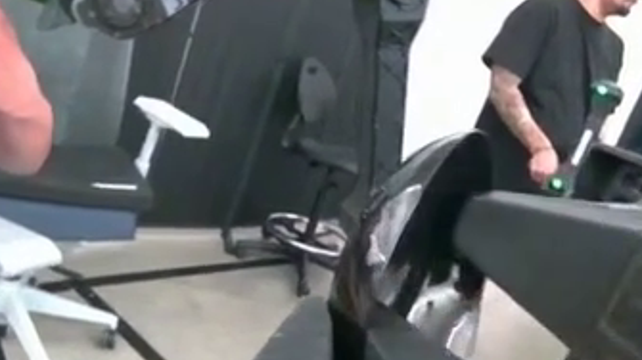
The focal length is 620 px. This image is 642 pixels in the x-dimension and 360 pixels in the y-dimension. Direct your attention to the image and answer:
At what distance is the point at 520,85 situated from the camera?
2107 millimetres

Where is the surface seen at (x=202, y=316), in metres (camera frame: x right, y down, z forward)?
(-0.446, 0.515, 2.295)

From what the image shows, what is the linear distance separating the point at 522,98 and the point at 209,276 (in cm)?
143.1

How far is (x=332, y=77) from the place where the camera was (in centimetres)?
308.3

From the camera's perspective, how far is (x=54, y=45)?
172.0cm

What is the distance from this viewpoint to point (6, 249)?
0.77 m

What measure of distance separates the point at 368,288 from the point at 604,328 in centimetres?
5.3

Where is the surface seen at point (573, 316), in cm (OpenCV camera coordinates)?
(4.9, 2.7, 12.2)

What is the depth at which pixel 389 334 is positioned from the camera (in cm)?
8.9

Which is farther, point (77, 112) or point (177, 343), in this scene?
point (177, 343)

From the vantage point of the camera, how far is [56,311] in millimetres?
1837

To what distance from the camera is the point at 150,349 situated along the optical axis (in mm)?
1975

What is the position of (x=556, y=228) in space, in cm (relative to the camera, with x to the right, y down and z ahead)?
(4.5, 1.0, 12.1)

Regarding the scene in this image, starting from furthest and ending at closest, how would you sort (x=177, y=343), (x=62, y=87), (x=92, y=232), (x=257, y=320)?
(x=257, y=320) → (x=177, y=343) → (x=62, y=87) → (x=92, y=232)

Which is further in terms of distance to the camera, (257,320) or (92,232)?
(257,320)

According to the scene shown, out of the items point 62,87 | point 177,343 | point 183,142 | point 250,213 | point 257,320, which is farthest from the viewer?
point 250,213

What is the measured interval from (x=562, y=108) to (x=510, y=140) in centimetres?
19.6

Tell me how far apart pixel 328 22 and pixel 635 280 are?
2.94m

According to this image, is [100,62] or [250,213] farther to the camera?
[250,213]

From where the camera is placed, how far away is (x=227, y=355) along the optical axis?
2102 mm

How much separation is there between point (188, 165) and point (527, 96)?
4.683 ft

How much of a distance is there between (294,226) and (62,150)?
1.60 metres

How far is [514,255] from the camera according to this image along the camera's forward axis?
0.12m
